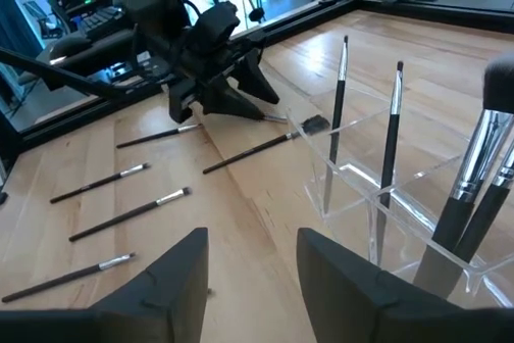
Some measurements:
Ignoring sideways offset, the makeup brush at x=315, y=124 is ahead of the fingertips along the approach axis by 11.4 inches.
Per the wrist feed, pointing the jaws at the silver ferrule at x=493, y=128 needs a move up.
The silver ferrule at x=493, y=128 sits 6.3 inches from the camera.
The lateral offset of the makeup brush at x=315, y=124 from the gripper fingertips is 3.8 inches right.
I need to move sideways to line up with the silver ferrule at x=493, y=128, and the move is 4.8 inches right.
